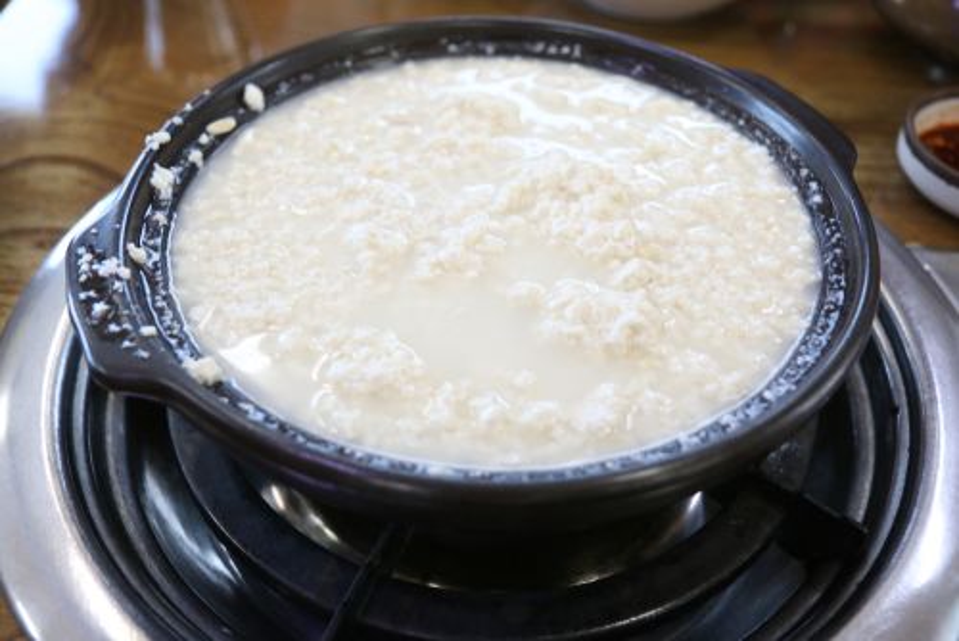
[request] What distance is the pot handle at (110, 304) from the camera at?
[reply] about 45.9 centimeters
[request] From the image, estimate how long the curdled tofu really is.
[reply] about 23.5 centimeters
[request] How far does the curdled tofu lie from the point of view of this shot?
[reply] about 52.0 centimeters
